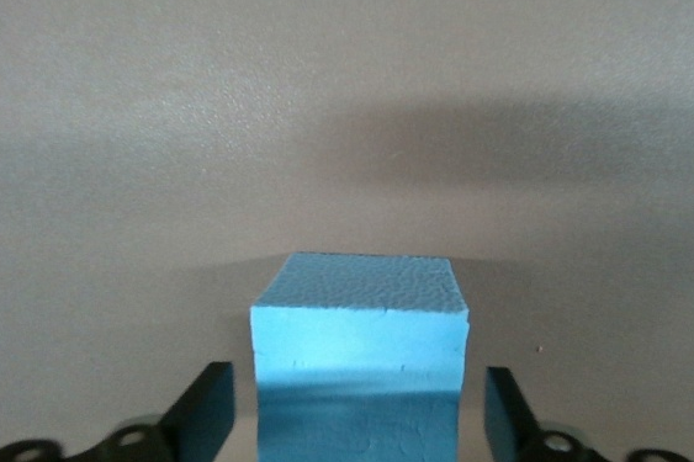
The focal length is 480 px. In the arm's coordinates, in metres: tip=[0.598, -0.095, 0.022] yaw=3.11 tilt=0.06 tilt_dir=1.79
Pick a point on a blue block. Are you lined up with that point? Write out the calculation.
Blue block: pixel (359, 373)
Spot straight below the gripper: (359, 398)
Gap right in the image ≈ 0.003 m
Gap up in the image ≈ 0.029 m
Image right, in the arm's axes = (cos(yaw), sin(yaw)) = (cos(3.11), sin(3.11)) = (-1.000, 0.032)
Image up, in the arm's axes = (-sin(yaw), cos(yaw)) = (-0.032, -1.000)
Move = gap right * image right + gap up * image up = 0.003 * (-1.000, 0.032) + 0.029 * (-0.032, -1.000) = (-0.004, -0.029) m
New position = tip + move = (0.598, -0.095) + (-0.004, -0.029) = (0.594, -0.124) m
Length of the move = sqrt((-0.004)^2 + (-0.029)^2) = 0.029 m
Lined up (within 0.02 m)? 0.029 >= 0.02, so no
